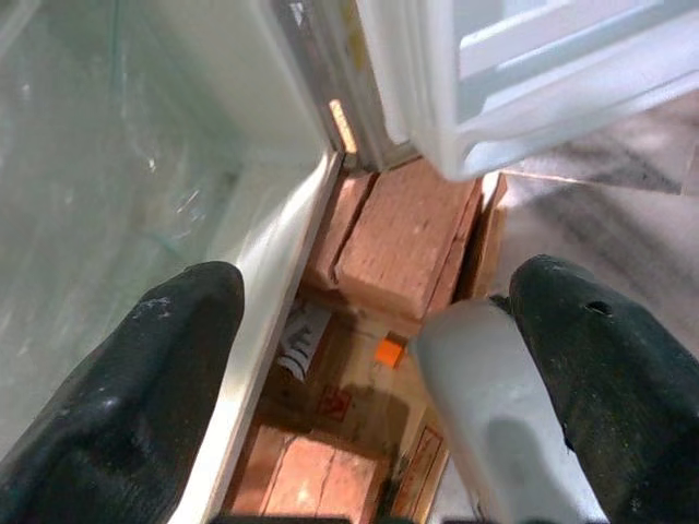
**How far is point column 181, row 374 from where the picture was taken? Answer in millimeters. Return JSON.**
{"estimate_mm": 68}

**Relative to the camera, is point column 640, row 311 nearer than point column 567, row 189? Return JSON.**
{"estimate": true}

**How far from the camera would you say point column 217, row 274 is? Answer in millimeters. Return JSON.**
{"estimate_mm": 90}

**Give me the range from the camera to point column 354, row 396. Answer in millimeters. Return JSON.**
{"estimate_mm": 589}

**Say whether point column 677, row 314 is located less than 1000mm from the camera that shot this. Return JSON.**
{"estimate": true}

